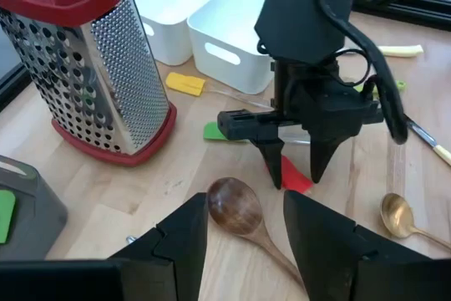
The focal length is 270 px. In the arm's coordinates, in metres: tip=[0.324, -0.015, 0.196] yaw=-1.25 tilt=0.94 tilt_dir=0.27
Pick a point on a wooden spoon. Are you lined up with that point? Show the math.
Wooden spoon: at (235, 211)
Going straight down, the gripper lands at: (213, 281)
Offset right in the image ≈ 0.021 m
Offset up in the image ≈ 0.068 m
Image right, in the arm's axes = (cos(yaw), sin(yaw)) = (cos(-1.25), sin(-1.25)) = (0.315, -0.949)
Image up, in the arm's axes = (-sin(yaw), cos(yaw)) = (0.949, 0.315)
Move = offset right * image right + offset up * image up = 0.021 * (0.315, -0.949) + 0.068 * (0.949, 0.315) = (0.071, 0.001) m
Target = tip + move = (0.324, -0.015) + (0.071, 0.001) = (0.395, -0.014) m
Length of the move = sqrt(0.071^2 + 0.001^2) = 0.071 m
Lined up (within 0.02 m)? 0.071 >= 0.02, so no
